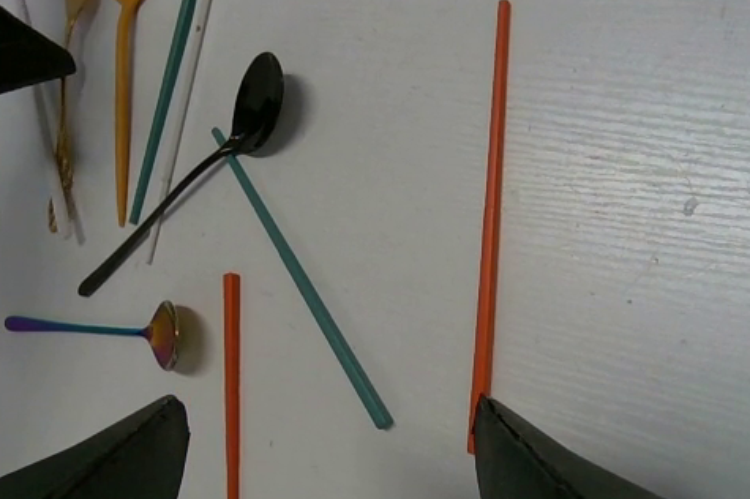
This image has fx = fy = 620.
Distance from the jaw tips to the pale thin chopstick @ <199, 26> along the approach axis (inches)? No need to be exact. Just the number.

11

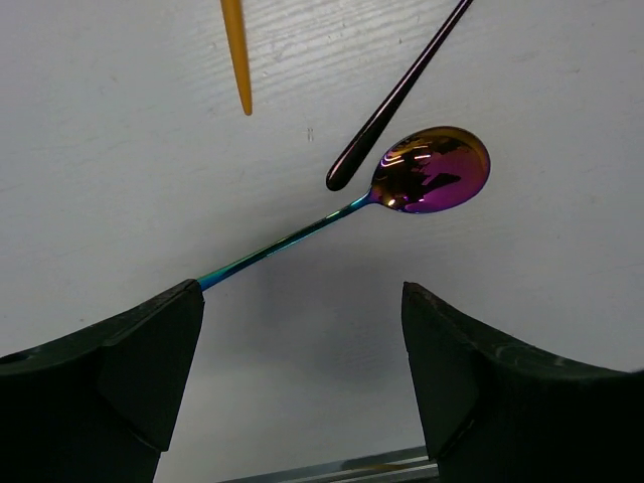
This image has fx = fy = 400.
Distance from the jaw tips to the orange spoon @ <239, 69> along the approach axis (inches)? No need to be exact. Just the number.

4

